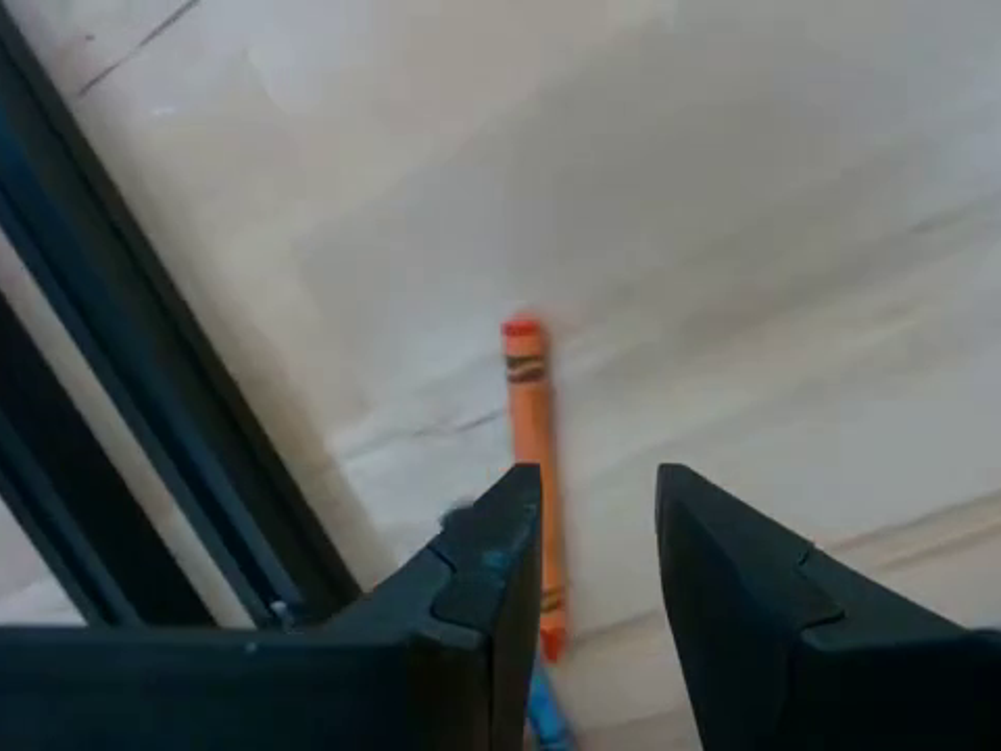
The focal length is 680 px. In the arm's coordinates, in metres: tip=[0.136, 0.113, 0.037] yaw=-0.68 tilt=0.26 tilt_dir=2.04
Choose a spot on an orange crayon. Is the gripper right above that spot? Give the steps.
Orange crayon: pixel (524, 332)
Going straight down, the gripper lands at: (642, 407)
Error right in the picture ≈ -0.028 m
Error up in the picture ≈ 0.017 m
Picture right, in the arm's axes = (cos(yaw), sin(yaw)) = (cos(-0.68), sin(-0.68)) = (0.778, -0.629)
Picture up, in the arm's axes = (-sin(yaw), cos(yaw)) = (0.629, 0.778)
Move = error right × picture right + error up × picture up = -0.028 × (0.778, -0.629) + 0.017 × (0.629, 0.778) = (-0.011, 0.031) m
Goal = tip + move = (0.136, 0.113) + (-0.011, 0.031) = (0.125, 0.144) m
Length of the move = √((-0.011)² + 0.031²) = 0.033 m
Lined up (within 0.02 m)? 0.033 ≥ 0.02, so no
